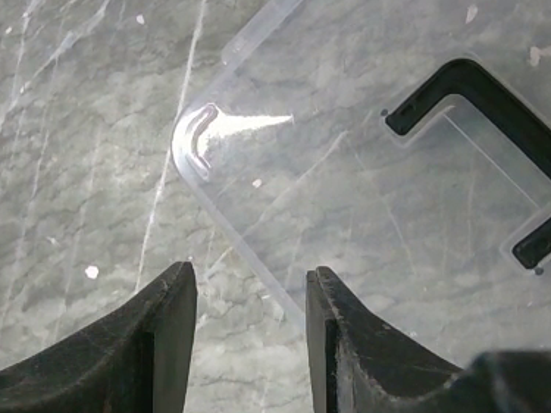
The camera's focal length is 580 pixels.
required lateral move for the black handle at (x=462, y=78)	right
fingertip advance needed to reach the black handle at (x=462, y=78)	0.10 m
